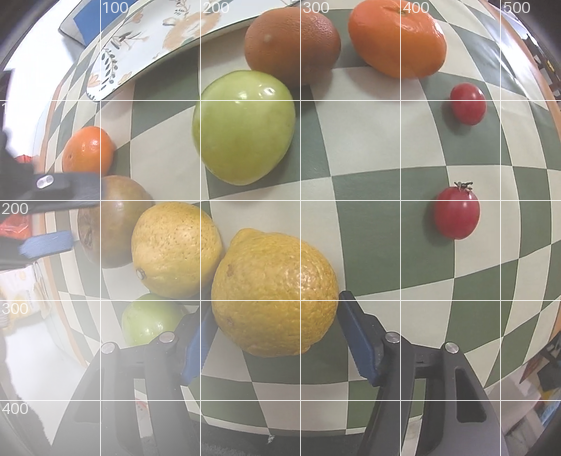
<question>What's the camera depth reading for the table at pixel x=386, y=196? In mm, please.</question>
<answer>About 105 millimetres</answer>
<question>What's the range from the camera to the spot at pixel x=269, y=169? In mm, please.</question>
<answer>About 102 millimetres</answer>
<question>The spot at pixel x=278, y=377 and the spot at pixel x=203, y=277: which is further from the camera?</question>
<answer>The spot at pixel x=278, y=377</answer>
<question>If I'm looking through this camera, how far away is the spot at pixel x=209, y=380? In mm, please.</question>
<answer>About 153 millimetres</answer>
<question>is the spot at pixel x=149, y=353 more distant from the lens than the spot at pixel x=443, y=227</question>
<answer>No</answer>
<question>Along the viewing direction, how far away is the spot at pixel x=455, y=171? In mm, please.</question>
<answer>About 92 millimetres</answer>
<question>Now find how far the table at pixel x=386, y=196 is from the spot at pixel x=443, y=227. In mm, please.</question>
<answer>About 37 millimetres</answer>
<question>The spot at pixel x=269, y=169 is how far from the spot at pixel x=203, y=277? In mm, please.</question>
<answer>About 64 millimetres</answer>
